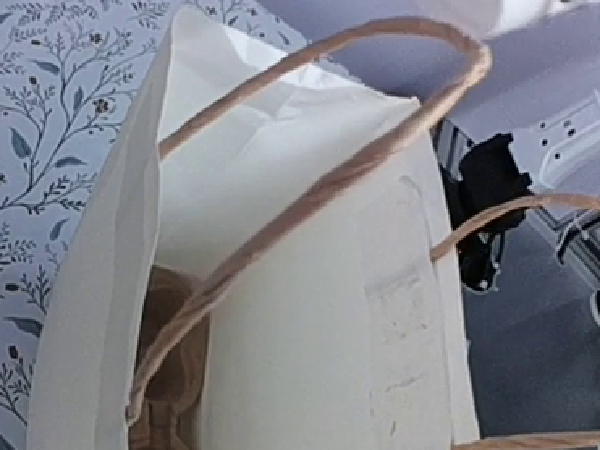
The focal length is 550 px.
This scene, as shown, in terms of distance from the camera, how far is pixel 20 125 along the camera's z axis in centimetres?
42.3

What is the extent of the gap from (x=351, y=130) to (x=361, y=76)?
1.841 feet

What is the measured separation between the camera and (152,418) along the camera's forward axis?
1.105 feet

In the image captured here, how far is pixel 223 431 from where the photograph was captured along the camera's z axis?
1.057 feet

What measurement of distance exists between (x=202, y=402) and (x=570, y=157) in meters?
0.397

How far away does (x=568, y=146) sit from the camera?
487 millimetres

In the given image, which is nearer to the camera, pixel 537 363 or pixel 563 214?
pixel 537 363

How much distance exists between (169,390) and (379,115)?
230mm

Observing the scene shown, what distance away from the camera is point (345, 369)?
0.236m

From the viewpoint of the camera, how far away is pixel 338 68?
0.706 m

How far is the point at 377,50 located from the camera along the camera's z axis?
744 mm

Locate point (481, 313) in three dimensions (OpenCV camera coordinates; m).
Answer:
(0.218, 0.102, 0.632)

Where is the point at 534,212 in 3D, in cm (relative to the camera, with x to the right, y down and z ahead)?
(37.0, -2.3, 82.0)

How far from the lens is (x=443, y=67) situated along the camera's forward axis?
738 millimetres

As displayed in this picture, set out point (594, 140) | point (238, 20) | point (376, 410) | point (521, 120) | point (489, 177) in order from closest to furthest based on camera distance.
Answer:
1. point (376, 410)
2. point (594, 140)
3. point (489, 177)
4. point (238, 20)
5. point (521, 120)

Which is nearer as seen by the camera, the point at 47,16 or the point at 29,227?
the point at 29,227

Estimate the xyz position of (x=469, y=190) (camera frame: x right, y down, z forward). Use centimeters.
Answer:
(17.9, -3.8, 56.3)

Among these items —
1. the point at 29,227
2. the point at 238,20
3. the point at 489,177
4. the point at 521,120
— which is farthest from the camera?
the point at 521,120

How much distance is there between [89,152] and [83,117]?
1.55 inches

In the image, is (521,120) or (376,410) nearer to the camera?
(376,410)

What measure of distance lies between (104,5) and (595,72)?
641 millimetres

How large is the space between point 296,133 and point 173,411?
0.209 m

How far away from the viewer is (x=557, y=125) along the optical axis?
0.495 metres
